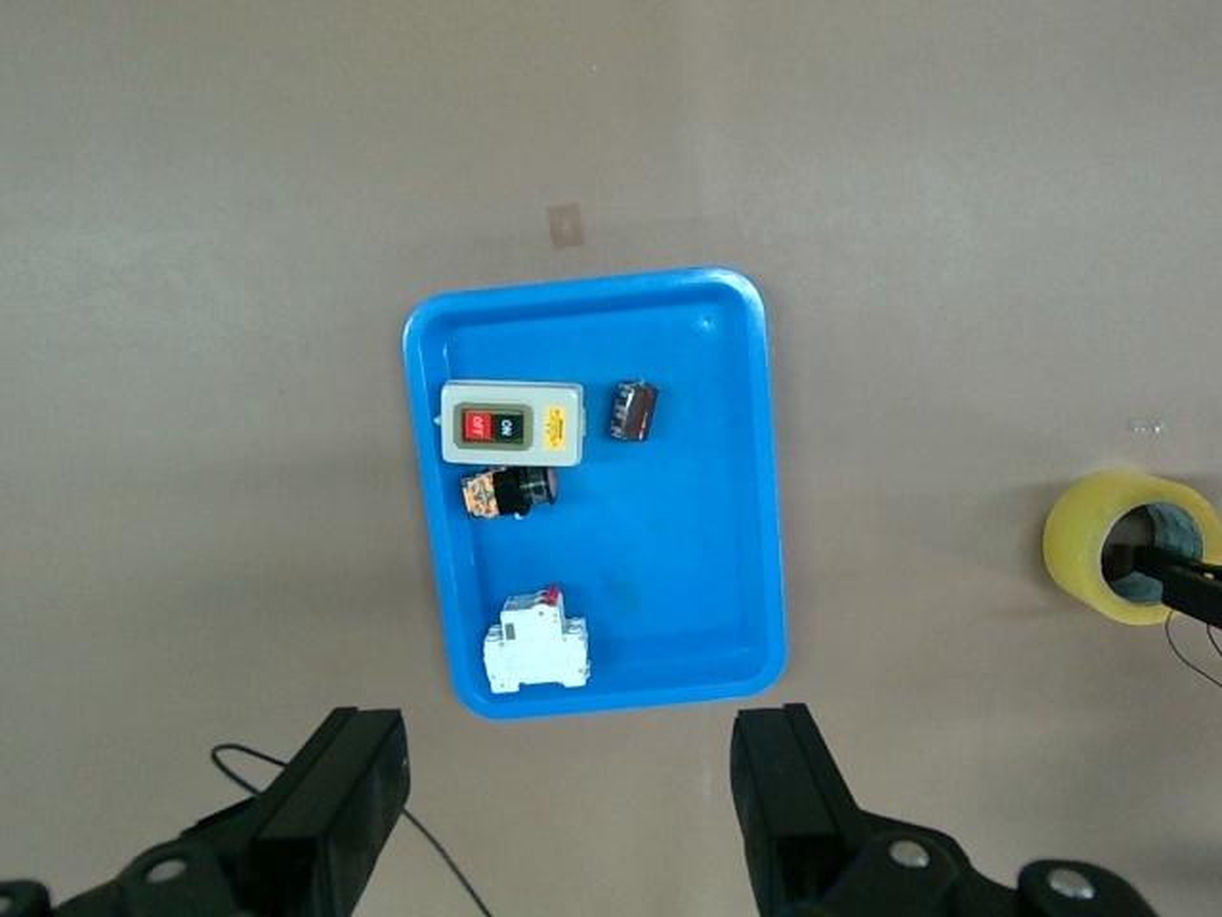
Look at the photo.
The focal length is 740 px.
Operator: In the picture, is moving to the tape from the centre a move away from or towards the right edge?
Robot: towards
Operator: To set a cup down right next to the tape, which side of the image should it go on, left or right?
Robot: right
